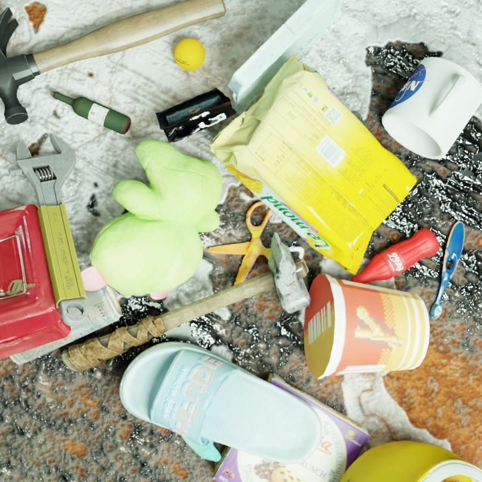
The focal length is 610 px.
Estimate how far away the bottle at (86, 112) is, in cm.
77.9
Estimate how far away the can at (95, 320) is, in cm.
75.4
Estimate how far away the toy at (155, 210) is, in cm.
73.1
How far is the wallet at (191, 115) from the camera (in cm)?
74.8
